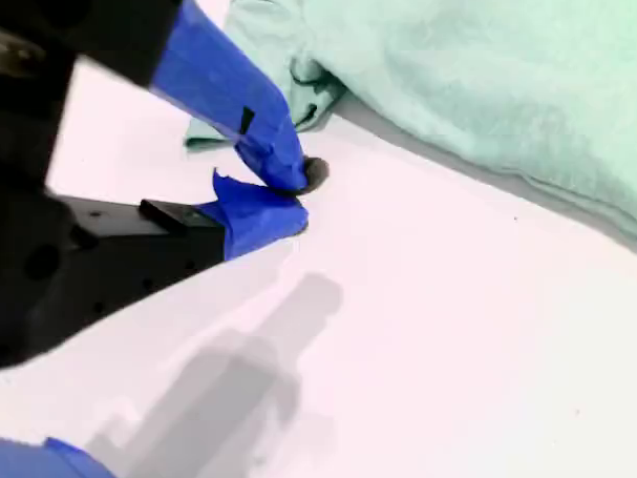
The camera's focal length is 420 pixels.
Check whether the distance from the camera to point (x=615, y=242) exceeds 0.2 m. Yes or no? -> no
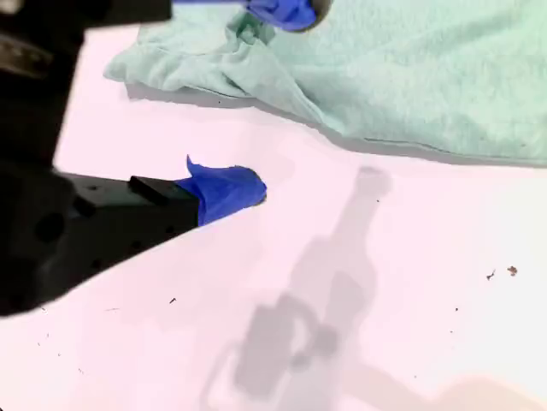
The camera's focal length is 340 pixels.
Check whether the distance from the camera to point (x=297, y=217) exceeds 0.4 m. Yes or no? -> no
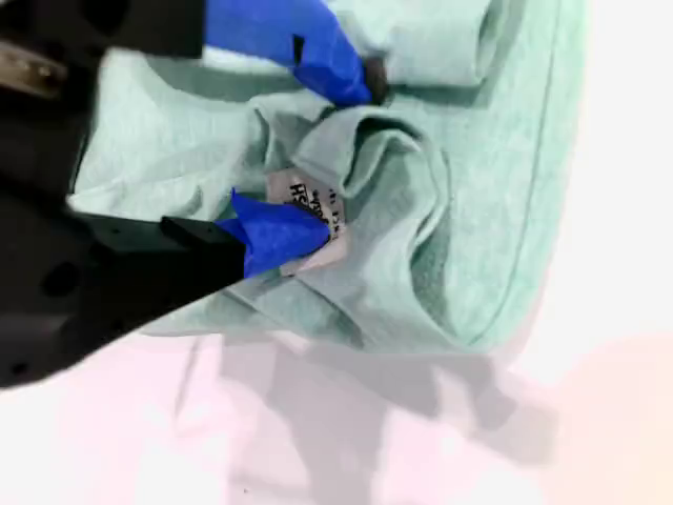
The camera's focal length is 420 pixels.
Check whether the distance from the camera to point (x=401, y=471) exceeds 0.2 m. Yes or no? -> no
